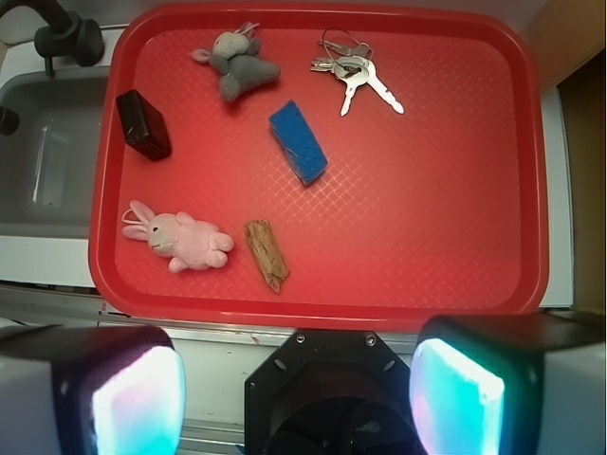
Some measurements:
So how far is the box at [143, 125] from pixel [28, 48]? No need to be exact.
24 cm

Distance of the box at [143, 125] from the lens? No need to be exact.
26 cm

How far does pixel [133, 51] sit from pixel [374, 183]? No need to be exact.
27 cm

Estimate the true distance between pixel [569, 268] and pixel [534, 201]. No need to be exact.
8 cm

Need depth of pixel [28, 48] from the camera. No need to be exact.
33 cm

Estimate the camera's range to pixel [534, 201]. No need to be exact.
27 cm

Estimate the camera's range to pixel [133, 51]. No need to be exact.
30 cm

